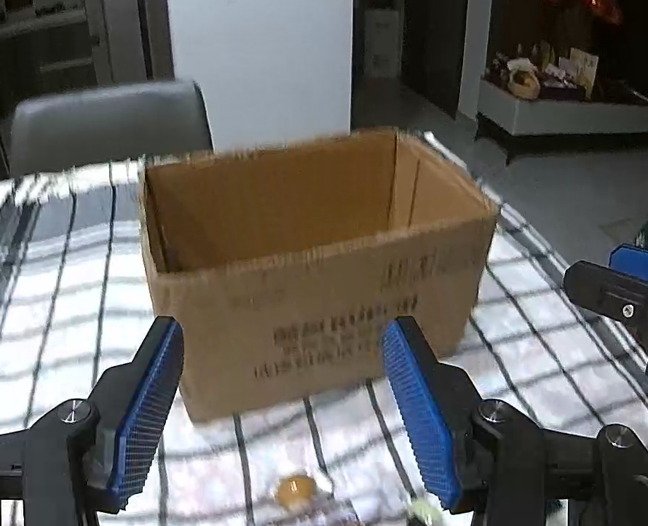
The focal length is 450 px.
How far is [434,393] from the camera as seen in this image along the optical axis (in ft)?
0.298

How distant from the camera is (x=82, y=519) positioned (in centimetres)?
5.4

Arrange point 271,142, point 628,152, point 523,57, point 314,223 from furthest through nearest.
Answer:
point 628,152 → point 523,57 → point 271,142 → point 314,223

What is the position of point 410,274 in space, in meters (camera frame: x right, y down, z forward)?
(0.056, 0.008, 0.287)

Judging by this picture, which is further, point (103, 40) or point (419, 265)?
point (103, 40)

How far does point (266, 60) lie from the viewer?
52.00 inches

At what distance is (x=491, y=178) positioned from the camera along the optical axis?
2.146m

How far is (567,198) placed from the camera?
2.028 metres

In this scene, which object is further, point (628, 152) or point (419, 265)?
point (628, 152)

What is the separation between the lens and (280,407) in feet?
1.112

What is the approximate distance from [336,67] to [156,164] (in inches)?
48.39

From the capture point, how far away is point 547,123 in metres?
2.175

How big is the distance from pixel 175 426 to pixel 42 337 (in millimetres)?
174

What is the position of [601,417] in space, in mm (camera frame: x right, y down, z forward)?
(242, 140, 319)

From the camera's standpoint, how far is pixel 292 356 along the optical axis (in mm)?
297

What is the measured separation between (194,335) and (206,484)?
11.9cm

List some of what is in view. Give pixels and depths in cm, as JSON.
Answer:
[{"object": "checked tablecloth", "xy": [56, 300], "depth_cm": 41.3}, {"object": "small round gold snack", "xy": [294, 490], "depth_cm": 27.1}]

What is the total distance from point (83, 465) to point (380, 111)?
9.856 feet
